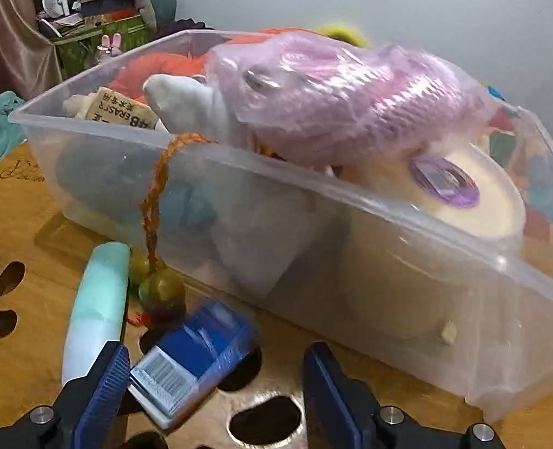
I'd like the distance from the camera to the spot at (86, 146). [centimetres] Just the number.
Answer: 10.9
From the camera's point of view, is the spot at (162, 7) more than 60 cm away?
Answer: Yes
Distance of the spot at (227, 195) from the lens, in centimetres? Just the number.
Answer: 9.8
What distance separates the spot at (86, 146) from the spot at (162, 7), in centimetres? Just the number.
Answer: 176.4
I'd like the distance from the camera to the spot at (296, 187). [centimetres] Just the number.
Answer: 8.4
